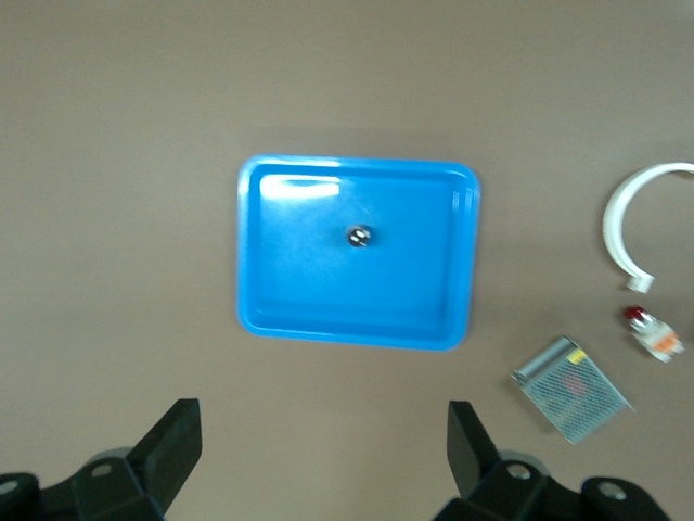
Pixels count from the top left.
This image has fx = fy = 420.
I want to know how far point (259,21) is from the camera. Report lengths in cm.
Estimated at 59.0 centimetres.
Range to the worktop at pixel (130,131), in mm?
I'd estimate 626 millimetres.
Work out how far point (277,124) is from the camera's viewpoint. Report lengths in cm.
That's 60.7 centimetres.
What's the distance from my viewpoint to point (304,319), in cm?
It's roughly 64.1 centimetres from the lens.
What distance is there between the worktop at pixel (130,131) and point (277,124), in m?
Around 0.224 metres.
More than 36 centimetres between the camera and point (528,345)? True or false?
true
